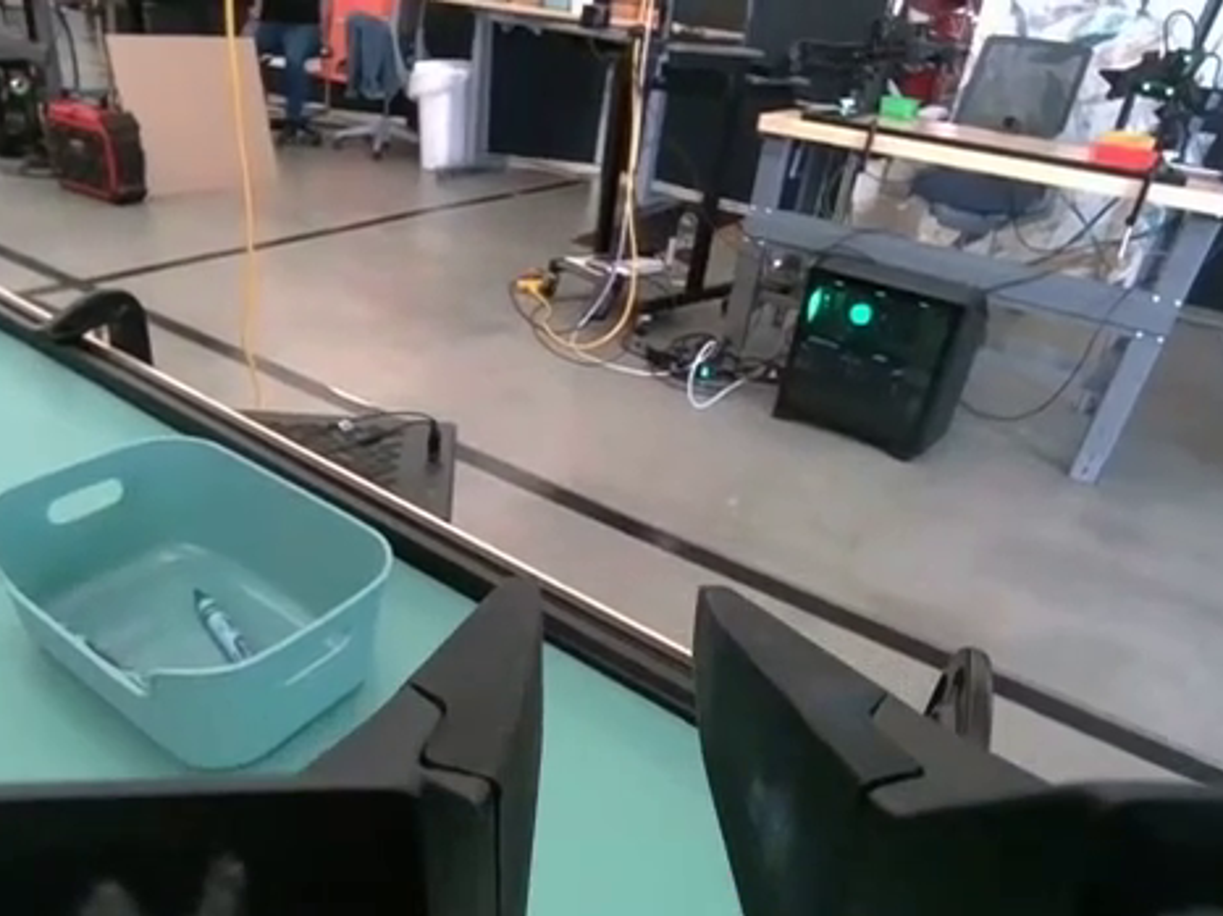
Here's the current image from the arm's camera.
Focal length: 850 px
- Right or left: which way would the blue-grey crayon at x=219, y=628 need to move to be horizontally centred in the frame?
- Right.
- Is the teal tray at x=161, y=547 too wide to grasp if the fingers open to 23 centimeters? Return a boolean.
- False
- Picture the camera frozen in place: which way must the teal tray at x=161, y=547 move to reach the horizontal centre of the image?
- Right.
